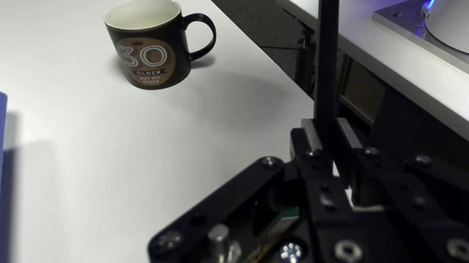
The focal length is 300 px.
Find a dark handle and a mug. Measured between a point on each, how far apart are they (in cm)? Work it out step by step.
Dark handle: at (197, 16), depth ≈ 37.2 cm
Mug: at (152, 44), depth ≈ 34.6 cm
Difference in the image plane ≈ 6.0 cm
Depth difference = 37.2 - 34.6 = 2.6 cm
Total distance = √(difference in the image plane² + depth difference²) = √(6.0² + 2.6²) = 6.5 cm
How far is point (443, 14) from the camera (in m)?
0.41
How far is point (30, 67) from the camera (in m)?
0.43
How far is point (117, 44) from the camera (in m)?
0.35
